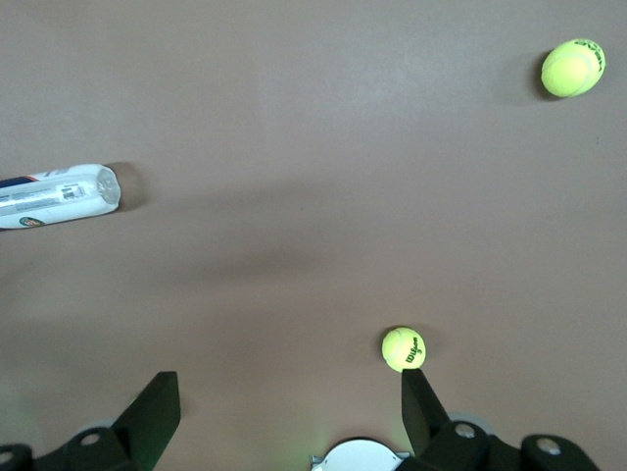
[request] What's the camera depth reading for the can (cm)? Use a full sentence.
[reply] The camera is separated from the can by 51.9 centimetres.
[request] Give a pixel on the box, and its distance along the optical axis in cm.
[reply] The camera can't see the box from here.
